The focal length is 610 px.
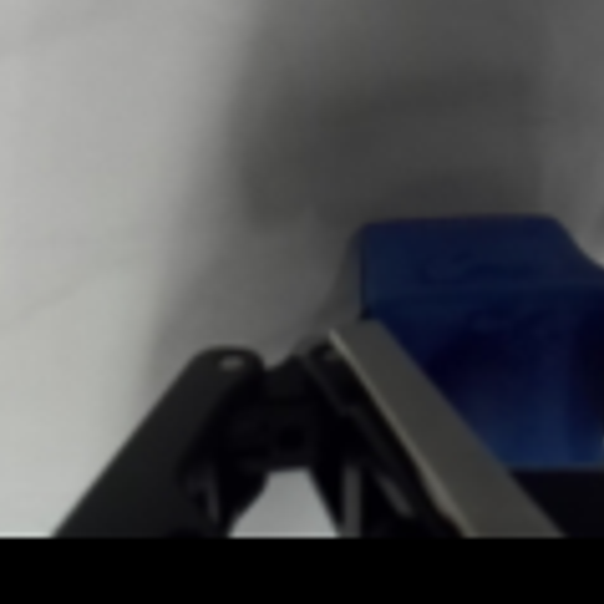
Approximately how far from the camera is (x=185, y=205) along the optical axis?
0.578 ft

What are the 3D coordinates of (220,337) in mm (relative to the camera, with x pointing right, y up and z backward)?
(-24, -10, -191)

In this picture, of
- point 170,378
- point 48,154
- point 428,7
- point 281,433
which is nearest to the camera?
point 281,433

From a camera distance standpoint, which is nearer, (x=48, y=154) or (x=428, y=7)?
(x=428, y=7)

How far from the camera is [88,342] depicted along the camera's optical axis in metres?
0.195

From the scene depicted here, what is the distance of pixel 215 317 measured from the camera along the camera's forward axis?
7.44 inches

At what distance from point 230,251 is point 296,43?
6.2cm

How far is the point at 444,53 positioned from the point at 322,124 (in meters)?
0.038

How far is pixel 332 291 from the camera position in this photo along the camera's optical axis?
183 mm

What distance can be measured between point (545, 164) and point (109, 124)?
0.122 metres

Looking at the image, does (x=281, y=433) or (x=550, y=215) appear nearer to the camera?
(x=281, y=433)

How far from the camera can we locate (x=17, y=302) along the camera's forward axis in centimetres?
19.1

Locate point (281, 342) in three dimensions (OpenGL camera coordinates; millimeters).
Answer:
(-6, -12, -191)

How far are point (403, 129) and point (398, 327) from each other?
6.5 centimetres

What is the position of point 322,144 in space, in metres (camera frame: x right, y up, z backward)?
(0.006, 0.044, -0.167)

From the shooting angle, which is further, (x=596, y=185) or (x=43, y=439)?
(x=43, y=439)

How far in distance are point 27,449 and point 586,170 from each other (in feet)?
0.629

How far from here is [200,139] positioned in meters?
0.169

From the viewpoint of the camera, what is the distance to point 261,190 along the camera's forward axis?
0.568 ft

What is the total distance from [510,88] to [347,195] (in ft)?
0.175

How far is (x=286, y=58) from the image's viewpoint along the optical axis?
15.9 cm

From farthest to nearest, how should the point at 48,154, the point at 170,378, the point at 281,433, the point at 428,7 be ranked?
the point at 170,378, the point at 48,154, the point at 428,7, the point at 281,433

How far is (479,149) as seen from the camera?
16.4cm
